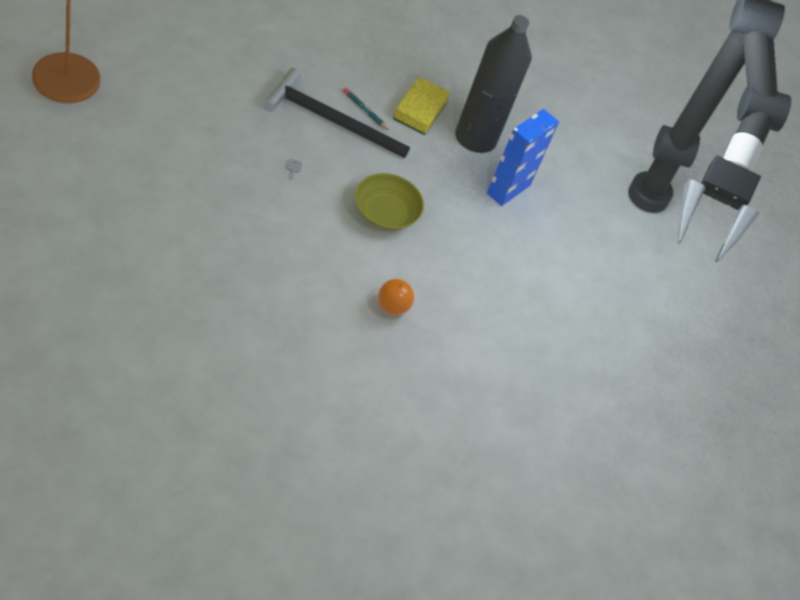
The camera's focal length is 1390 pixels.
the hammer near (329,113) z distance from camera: 2.67 m.
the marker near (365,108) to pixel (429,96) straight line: 0.13 m.
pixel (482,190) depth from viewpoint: 2.68 m.
